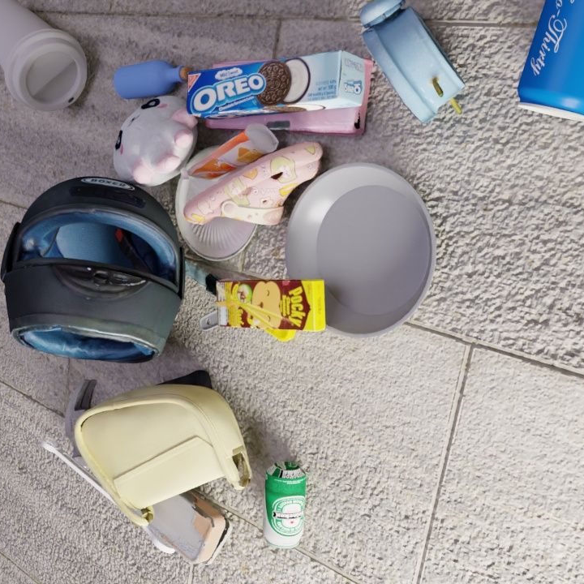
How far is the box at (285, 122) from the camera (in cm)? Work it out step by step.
Edges: (208, 127), (374, 64)
Actual span ≈ 22.3 cm
Apparent span = √((374 - 208)² + (127 - 64)²) = 178 px
Focal length ≈ 740 px
Depth = focal length × actual span / apparent span = 740 × 22.3 / 178 = 92.7 cm
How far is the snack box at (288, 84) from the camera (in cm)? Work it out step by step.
Edges: (187, 92), (365, 77)
Actual span ≈ 21.3 cm
Apparent span = √((365 - 187)² + (92 - 77)²) = 179 px
Depth = focal length × actual span / apparent span = 740 × 21.3 / 179 = 88.1 cm
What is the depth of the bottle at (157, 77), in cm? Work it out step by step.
Edges: (113, 84), (192, 69)
Actual span ≈ 11.4 cm
Apparent span = √((192 - 113)² + (84 - 69)²) = 80 px
Depth = focal length × actual span / apparent span = 740 × 11.4 / 80 = 105.5 cm
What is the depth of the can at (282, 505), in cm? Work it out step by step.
Edges: (286, 461), (282, 548)
Actual span ≈ 11.2 cm
Apparent span = √((286 - 282)² + (548 - 461)²) = 87 px
Depth = focal length × actual span / apparent span = 740 × 11.2 / 87 = 95.3 cm
